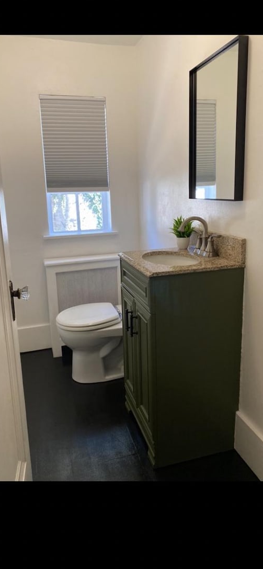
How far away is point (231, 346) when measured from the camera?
1629mm

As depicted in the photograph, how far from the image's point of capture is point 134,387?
190 cm

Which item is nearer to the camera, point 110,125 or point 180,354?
point 180,354

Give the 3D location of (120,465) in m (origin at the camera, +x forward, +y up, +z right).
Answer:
(1.68, -0.86, -0.05)

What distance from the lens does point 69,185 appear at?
8.88 feet

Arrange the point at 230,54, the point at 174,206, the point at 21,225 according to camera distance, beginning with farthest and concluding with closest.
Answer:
1. the point at 21,225
2. the point at 174,206
3. the point at 230,54

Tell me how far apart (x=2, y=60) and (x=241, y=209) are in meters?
2.09

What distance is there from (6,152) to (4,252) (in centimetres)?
163

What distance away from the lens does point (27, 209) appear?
8.65 ft

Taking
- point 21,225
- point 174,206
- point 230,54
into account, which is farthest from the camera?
point 21,225

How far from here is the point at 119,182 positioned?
9.37 feet

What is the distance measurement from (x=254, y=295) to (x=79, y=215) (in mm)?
1802

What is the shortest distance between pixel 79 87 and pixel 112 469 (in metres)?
2.61

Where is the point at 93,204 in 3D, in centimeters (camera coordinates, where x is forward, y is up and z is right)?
(287, 70, -33)

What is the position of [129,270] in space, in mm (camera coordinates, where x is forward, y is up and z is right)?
(1758, 75, -9)

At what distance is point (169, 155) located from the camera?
223 centimetres

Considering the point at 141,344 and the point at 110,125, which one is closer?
the point at 141,344

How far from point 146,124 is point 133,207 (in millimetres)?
698

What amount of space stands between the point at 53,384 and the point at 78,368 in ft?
0.69

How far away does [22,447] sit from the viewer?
136 cm

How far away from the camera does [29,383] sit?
8.07ft

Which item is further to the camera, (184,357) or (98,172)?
(98,172)

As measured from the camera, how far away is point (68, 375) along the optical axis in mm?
2525
